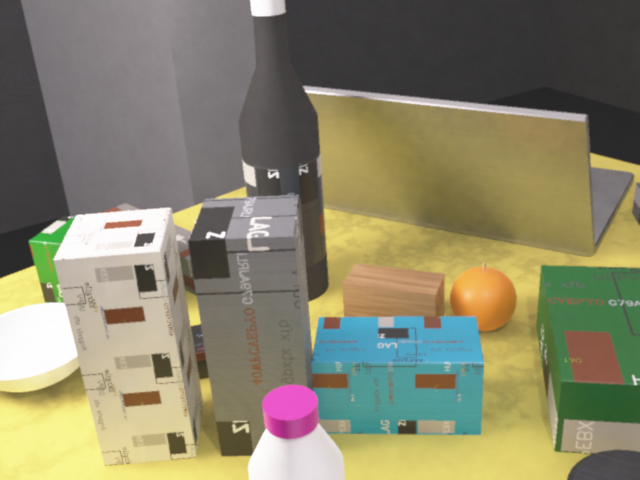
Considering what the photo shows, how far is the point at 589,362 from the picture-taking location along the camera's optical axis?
56.8cm

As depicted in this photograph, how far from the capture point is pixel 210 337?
1.801 feet

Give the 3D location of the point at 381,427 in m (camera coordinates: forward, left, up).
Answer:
(0.608, -0.048, -0.147)

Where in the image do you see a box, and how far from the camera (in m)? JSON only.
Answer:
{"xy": [251, 308], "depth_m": 0.537}

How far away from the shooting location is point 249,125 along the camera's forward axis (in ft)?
2.351

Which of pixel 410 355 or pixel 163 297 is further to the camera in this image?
pixel 410 355

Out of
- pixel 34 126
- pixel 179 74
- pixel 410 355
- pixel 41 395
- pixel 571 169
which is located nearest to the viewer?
pixel 410 355

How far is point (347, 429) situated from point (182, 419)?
0.129 meters

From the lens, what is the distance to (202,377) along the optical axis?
2.256ft

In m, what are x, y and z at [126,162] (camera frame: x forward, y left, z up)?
(1.863, 0.464, 0.186)

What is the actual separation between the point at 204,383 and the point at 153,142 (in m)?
1.122

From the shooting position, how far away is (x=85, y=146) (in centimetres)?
202.2

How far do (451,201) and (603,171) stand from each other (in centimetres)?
27.6

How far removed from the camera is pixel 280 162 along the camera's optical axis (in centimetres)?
72.2

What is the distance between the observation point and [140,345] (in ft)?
1.806

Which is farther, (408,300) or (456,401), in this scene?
(408,300)

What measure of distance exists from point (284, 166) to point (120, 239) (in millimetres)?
226

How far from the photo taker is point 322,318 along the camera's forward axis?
638 mm
